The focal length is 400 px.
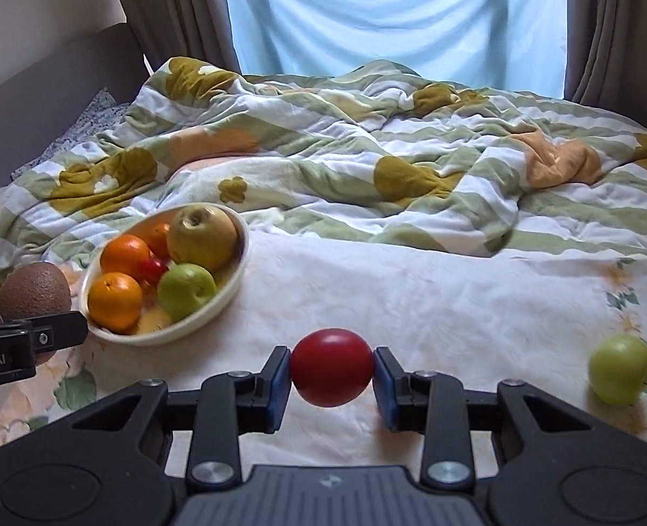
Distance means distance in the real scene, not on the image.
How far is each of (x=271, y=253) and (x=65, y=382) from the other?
259 millimetres

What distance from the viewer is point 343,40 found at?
1378mm

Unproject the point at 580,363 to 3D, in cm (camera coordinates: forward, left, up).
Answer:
(26.7, -20.6, -8.1)

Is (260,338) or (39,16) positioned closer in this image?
(260,338)

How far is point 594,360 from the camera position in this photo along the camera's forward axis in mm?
241

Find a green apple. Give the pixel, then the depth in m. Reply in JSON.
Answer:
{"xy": [619, 369], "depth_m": 0.217}

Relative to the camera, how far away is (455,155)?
0.819 m

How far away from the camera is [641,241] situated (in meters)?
0.563

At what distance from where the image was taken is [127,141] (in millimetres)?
1046

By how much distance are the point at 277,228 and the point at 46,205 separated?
0.652 meters

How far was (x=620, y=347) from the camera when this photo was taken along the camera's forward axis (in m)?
0.224

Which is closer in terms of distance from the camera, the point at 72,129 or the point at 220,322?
the point at 220,322

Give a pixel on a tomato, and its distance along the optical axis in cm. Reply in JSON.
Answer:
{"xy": [332, 368], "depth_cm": 13.0}

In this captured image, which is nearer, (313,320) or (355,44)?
(313,320)

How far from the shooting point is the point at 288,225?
2.464ft

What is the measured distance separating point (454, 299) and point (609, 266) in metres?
0.173

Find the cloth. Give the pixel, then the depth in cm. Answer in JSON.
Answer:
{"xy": [458, 297], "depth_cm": 33.7}

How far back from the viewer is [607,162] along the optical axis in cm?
72.4

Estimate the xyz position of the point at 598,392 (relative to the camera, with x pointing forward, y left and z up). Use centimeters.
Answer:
(23.4, -20.4, -9.6)

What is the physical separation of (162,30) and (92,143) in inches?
26.16
